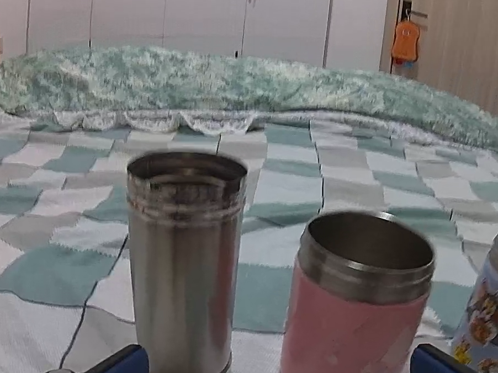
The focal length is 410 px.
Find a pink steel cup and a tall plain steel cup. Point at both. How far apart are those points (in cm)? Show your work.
Pink steel cup: pixel (357, 314), depth ≈ 20.6 cm
Tall plain steel cup: pixel (186, 278), depth ≈ 20.8 cm
Difference across the image ≈ 9.0 cm
Depth difference = 20.8 - 20.6 = 0.2 cm
Distance = √(difference across the image² + depth difference²) = √(9.0² + 0.2²) = 9.0 cm
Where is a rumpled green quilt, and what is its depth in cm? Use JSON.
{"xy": [227, 85], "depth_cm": 101.3}
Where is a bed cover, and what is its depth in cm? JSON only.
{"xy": [393, 187], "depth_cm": 69.0}
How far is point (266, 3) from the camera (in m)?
1.883
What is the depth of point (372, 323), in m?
0.208
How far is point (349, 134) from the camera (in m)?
0.931
